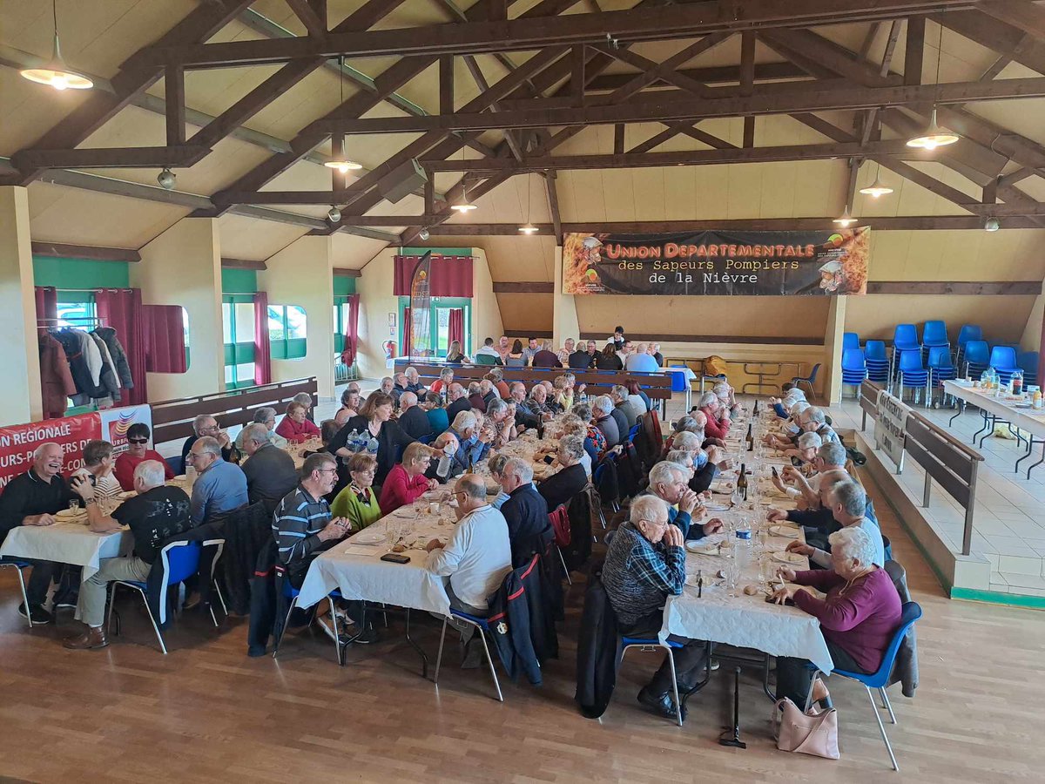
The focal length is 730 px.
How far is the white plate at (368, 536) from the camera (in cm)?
452.5
